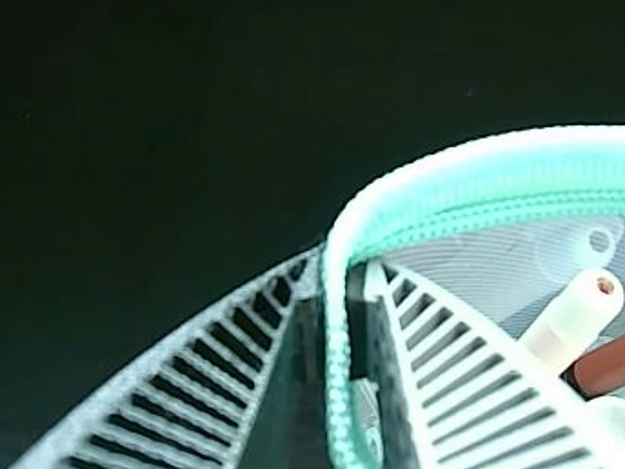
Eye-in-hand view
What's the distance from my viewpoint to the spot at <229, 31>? About 12.2 in.
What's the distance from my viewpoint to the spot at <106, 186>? About 12.0 in.
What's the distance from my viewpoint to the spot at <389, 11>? About 12.2 in.
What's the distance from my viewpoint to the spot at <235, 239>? About 11.9 in.
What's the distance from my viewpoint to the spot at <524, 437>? About 3.6 in.
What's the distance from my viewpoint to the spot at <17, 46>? About 12.4 in.
